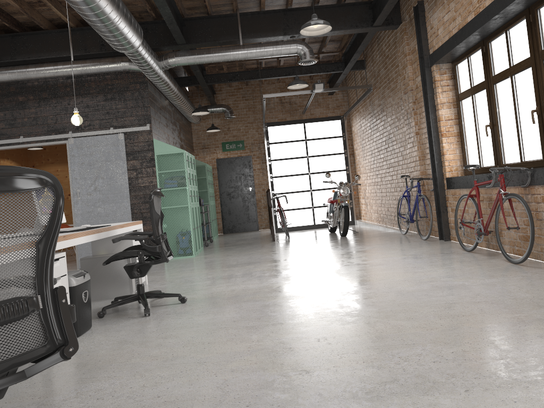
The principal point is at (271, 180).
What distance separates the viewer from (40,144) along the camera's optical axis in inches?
317

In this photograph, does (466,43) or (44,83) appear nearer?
(466,43)

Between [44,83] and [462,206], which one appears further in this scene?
[44,83]

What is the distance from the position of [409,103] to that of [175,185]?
4203 millimetres

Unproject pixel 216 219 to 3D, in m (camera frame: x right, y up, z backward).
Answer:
(-1.44, -1.03, -12.21)

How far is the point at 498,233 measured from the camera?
4930 mm

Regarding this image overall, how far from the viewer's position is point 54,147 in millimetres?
13064

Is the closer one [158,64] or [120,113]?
[158,64]

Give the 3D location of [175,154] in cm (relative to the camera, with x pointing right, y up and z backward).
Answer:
(-167, 44, -809)

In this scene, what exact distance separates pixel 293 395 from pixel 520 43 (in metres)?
4.62

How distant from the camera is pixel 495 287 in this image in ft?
12.3

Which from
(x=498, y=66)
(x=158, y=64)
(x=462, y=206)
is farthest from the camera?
(x=158, y=64)

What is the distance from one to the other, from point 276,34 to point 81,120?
3.98m

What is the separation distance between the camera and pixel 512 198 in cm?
503

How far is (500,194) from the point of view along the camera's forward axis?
189 inches

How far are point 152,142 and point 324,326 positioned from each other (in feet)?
18.9

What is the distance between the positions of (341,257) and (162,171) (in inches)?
140

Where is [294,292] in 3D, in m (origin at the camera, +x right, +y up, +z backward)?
(0.21, -1.03, -4.31)

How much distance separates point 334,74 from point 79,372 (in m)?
10.6

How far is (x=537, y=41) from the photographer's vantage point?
15.5ft

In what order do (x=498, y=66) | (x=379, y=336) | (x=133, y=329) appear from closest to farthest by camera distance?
1. (x=379, y=336)
2. (x=133, y=329)
3. (x=498, y=66)

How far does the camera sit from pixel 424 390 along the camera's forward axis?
80.2 inches

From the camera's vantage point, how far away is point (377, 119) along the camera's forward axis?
10.2 meters
